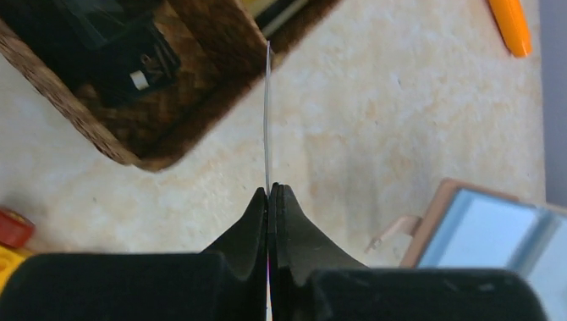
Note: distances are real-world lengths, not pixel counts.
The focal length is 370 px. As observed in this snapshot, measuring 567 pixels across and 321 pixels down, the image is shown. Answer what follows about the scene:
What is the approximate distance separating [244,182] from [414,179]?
0.231 metres

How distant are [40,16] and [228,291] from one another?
0.257 metres

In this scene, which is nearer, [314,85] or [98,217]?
[98,217]

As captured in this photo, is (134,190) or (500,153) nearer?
(134,190)

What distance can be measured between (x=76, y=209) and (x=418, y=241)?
0.259 m

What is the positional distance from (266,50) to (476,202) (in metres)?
0.191

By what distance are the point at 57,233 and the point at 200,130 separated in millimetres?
123

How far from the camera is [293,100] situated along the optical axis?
339mm

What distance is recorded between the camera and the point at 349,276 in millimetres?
35

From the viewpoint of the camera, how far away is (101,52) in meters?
0.241

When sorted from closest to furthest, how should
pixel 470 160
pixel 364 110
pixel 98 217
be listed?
pixel 98 217, pixel 364 110, pixel 470 160

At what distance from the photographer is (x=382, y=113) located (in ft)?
1.338

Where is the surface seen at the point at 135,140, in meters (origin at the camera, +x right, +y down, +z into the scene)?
(-0.107, -0.015, 0.261)

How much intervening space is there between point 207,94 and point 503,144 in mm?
483

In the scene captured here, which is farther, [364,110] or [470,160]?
[470,160]

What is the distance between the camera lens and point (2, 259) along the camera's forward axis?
7.90 inches

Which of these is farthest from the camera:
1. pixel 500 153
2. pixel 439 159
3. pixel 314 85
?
pixel 500 153

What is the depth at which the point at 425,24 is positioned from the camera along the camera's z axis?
1.450 feet

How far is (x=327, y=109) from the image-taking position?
0.363 metres

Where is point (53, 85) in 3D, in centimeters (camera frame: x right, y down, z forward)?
(-11.0, -3.6, 16.9)

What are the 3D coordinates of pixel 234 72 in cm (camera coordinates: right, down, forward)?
(-3.8, -6.8, 27.9)

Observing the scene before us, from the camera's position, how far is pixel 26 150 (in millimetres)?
227

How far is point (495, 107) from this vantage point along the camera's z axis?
0.545 m
